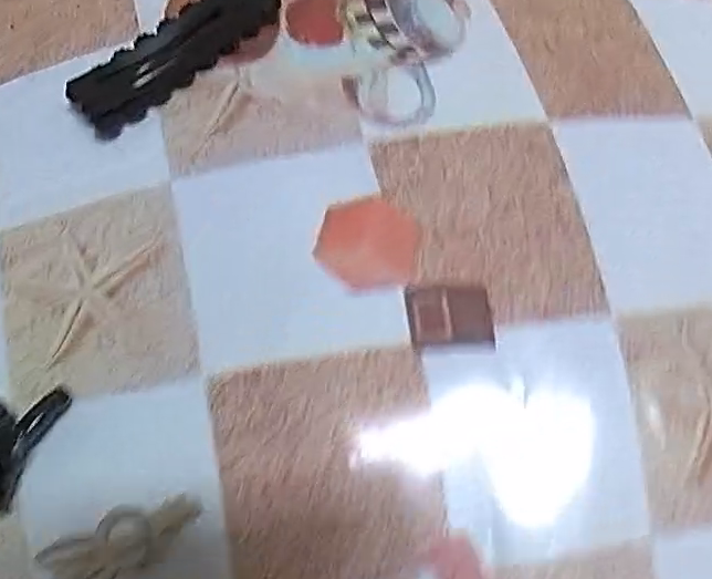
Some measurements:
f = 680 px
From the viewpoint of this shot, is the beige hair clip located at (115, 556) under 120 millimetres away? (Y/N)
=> N
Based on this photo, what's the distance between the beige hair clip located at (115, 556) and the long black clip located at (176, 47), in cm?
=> Straight line: 17.4 centimetres.
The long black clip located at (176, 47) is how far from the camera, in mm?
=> 228 millimetres.
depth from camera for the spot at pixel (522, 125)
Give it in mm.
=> Its depth is about 224 millimetres.
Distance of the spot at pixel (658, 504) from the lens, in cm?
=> Looks like 18.7 centimetres.
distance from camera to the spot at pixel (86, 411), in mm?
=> The spot at pixel (86, 411) sits about 193 millimetres away.
